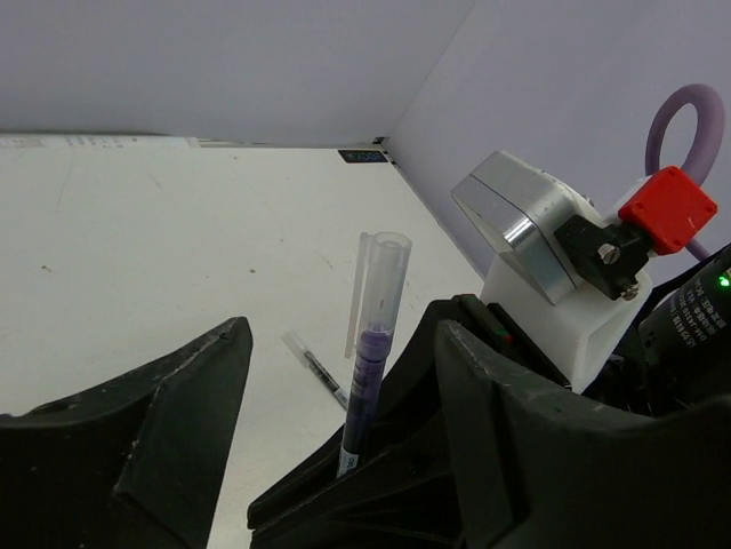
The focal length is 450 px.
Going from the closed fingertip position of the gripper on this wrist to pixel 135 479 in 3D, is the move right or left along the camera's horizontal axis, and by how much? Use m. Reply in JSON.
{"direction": "left", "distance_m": 0.032}

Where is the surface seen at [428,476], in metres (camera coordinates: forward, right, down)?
(0.150, 0.024, 0.066)

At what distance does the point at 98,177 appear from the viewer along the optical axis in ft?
1.69

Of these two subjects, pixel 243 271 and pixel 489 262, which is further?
pixel 489 262

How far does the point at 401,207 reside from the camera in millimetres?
776

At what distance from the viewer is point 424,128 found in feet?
2.82

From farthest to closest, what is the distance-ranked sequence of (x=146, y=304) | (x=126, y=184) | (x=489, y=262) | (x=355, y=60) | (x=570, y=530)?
(x=489, y=262), (x=355, y=60), (x=126, y=184), (x=146, y=304), (x=570, y=530)

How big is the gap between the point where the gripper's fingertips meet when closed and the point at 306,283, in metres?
0.42

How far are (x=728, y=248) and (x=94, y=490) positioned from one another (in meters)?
0.20

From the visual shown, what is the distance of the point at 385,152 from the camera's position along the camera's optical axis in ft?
2.97

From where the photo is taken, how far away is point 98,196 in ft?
1.64

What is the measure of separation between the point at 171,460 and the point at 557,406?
7.4cm

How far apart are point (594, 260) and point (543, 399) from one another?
5.8cm

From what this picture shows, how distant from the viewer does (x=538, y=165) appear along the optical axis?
716 millimetres

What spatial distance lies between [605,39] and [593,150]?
149 mm

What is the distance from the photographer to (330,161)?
760 millimetres

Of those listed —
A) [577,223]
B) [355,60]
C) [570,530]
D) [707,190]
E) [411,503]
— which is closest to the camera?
[570,530]

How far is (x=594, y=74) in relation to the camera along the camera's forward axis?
2.078 feet

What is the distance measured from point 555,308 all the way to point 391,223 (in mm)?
593

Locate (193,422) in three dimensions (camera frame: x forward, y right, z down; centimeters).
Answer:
(10.0, -3.7, 3.2)

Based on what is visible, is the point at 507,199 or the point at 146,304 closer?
the point at 507,199

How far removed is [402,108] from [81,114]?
1.814 feet

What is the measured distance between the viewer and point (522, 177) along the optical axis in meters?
0.14

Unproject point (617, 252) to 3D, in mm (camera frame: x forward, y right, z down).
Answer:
(120, 70, -7)

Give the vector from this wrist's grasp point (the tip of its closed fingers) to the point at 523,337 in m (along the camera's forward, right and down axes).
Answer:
(0.014, 0.066, 0.005)

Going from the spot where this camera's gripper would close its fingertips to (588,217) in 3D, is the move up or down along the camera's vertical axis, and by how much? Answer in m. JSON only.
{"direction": "up", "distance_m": 0.034}
